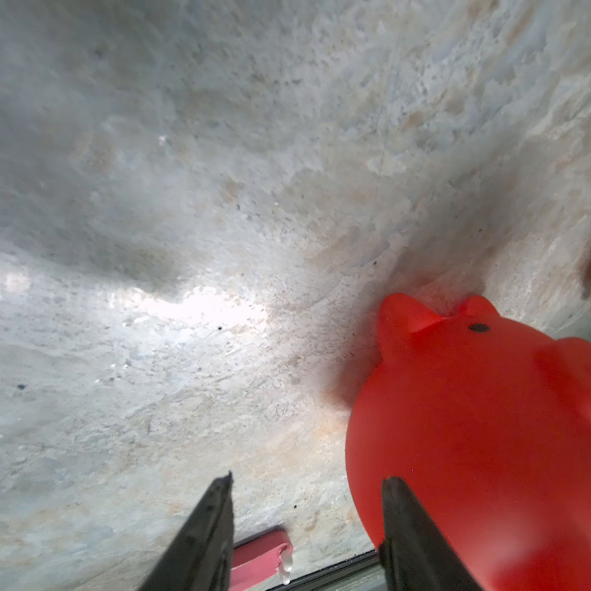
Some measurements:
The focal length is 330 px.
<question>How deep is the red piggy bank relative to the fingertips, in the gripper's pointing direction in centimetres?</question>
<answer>2.2 centimetres</answer>
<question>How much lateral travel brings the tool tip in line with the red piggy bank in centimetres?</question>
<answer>6.3 centimetres right</answer>
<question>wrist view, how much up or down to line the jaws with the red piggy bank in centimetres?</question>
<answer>0.6 centimetres up</answer>
